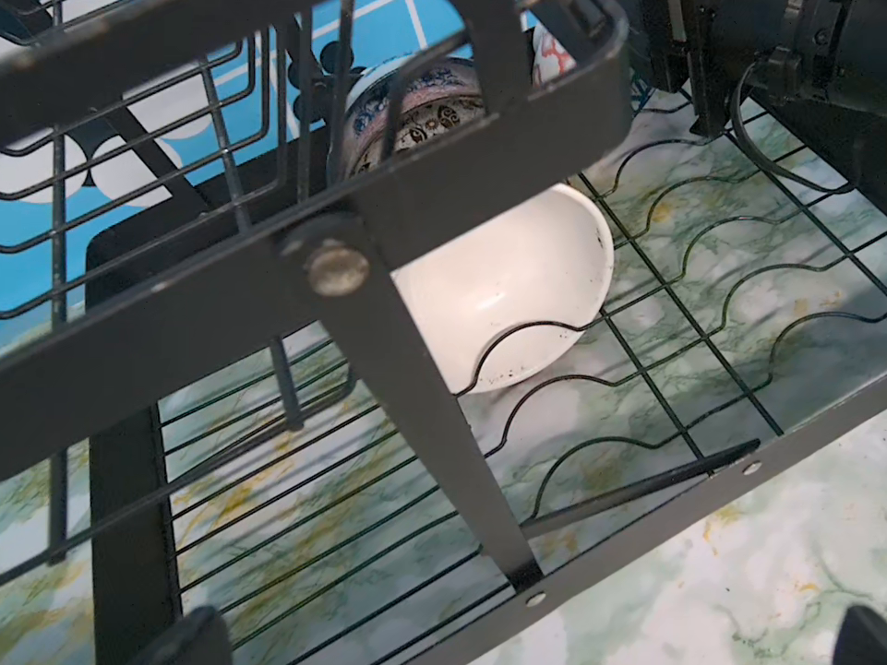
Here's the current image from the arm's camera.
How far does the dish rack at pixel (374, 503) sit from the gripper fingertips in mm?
243 millimetres
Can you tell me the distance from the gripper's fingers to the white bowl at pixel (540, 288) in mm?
248 millimetres
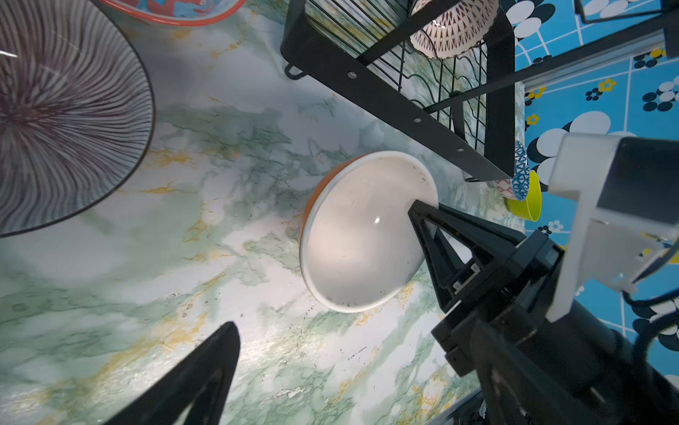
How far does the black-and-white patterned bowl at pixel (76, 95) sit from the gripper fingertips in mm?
197 millimetres
